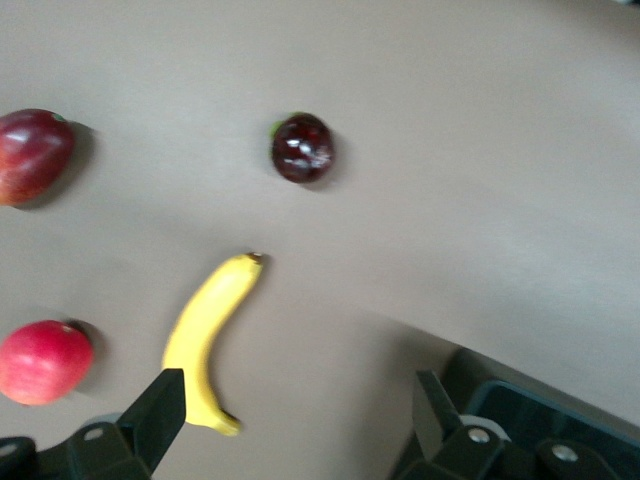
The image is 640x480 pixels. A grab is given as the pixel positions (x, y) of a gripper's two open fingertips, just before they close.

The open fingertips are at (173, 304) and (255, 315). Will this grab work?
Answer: Yes

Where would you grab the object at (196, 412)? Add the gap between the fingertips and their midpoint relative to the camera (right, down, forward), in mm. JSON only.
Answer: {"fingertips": [[169, 331], [228, 343]], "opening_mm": 63, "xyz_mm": [-127, 95, 394]}

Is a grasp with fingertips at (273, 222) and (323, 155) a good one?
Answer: No

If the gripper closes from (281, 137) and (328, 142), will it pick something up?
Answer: No

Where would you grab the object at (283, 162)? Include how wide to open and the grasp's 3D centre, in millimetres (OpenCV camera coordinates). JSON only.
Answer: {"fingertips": [[270, 180], [336, 121]], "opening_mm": 82, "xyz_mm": [-18, -86, 359]}

